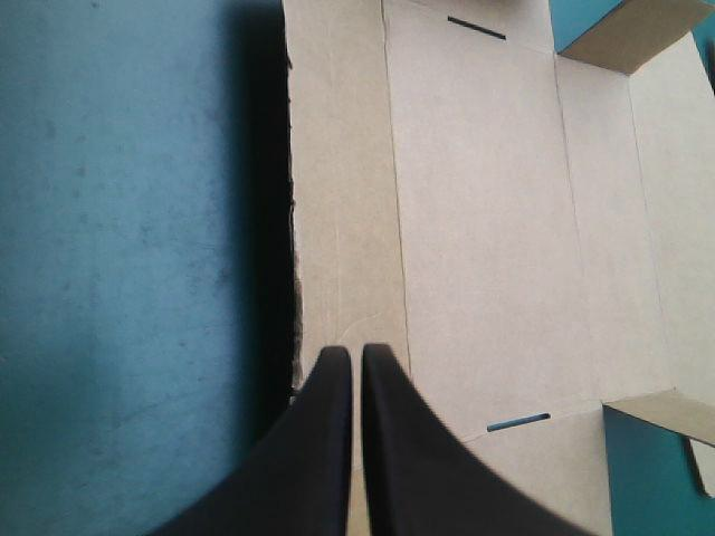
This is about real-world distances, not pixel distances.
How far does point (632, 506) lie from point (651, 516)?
24 mm

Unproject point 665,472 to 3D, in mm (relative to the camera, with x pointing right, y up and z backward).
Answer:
(242, -181, -433)

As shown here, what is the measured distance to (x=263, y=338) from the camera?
280mm

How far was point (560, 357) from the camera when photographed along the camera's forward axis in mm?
400

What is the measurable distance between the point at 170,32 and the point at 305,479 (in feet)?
0.903

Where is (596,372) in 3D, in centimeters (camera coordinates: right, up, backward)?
(18.1, -9.9, -41.6)

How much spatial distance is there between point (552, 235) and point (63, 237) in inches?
13.05

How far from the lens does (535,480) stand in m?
0.357

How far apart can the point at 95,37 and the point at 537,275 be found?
1.044 feet

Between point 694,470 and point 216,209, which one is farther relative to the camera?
point 694,470

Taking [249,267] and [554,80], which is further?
[554,80]

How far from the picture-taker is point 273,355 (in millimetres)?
281

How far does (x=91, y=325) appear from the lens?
0.241 metres

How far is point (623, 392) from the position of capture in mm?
425

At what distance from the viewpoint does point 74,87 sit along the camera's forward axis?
0.258m

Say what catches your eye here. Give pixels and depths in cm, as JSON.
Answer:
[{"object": "box", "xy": [480, 223], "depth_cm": 38.5}]

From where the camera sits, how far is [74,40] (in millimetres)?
263

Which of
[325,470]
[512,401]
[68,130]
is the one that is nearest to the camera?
[325,470]
